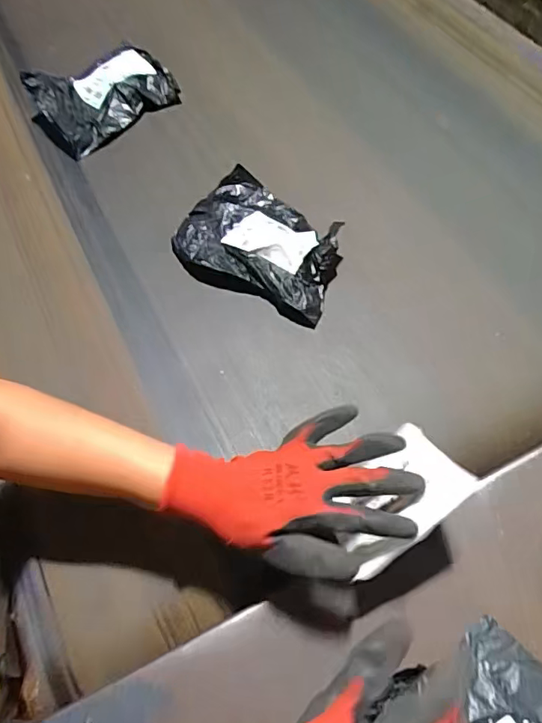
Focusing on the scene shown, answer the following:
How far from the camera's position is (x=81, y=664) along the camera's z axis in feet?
1.506

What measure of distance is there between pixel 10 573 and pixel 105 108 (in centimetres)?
66.8

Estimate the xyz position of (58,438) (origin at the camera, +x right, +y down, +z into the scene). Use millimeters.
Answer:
(-169, 61, 410)

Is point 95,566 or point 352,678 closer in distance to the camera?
point 352,678

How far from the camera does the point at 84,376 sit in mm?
596

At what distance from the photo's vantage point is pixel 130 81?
2.644 feet

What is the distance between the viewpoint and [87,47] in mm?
1060

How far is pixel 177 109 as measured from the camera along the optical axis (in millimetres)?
818

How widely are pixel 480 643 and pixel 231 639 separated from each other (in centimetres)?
20.8

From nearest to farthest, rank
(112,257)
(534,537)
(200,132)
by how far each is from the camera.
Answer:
(534,537) < (112,257) < (200,132)

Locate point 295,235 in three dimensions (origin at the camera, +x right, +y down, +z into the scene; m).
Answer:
(0.031, -0.160, 0.654)

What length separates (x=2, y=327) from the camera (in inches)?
25.02

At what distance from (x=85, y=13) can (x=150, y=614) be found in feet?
3.596

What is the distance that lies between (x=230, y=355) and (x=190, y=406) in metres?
0.075

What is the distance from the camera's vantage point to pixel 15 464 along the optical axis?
1.334ft

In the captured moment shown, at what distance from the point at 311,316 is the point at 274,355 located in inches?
2.53

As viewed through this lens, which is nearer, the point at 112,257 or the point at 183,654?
the point at 183,654

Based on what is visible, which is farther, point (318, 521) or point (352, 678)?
point (318, 521)

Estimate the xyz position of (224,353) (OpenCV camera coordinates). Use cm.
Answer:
(-5.4, -0.9, 60.1)

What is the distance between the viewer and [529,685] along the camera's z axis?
1.362 ft

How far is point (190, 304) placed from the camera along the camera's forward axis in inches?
25.10

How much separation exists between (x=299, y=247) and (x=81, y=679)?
0.501m

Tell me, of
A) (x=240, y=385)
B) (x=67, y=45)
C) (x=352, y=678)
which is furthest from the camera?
(x=67, y=45)
